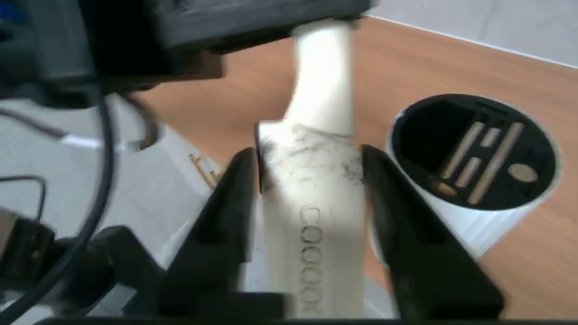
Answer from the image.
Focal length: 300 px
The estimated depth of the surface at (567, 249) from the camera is 397 millimetres.
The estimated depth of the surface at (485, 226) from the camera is 256 millimetres.
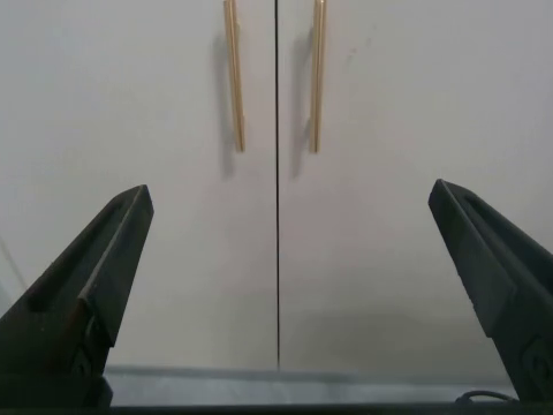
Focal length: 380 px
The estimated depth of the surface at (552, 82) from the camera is 384 millimetres.
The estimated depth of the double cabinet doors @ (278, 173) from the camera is 448 millimetres.
